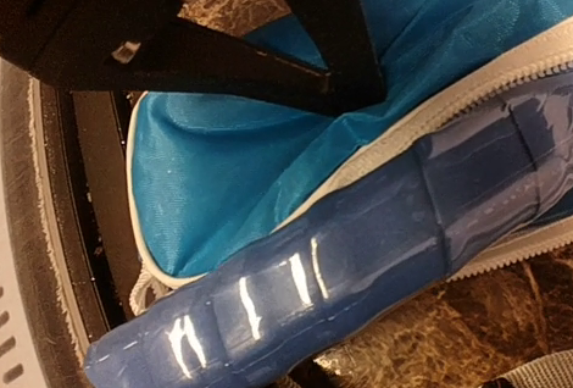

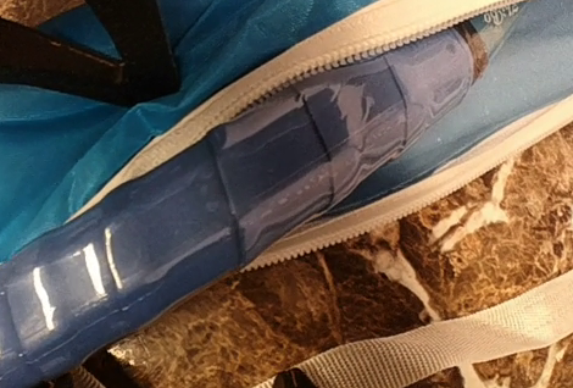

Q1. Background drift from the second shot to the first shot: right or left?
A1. right

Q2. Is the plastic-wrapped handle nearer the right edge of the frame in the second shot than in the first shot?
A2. no

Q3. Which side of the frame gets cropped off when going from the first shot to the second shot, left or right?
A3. left

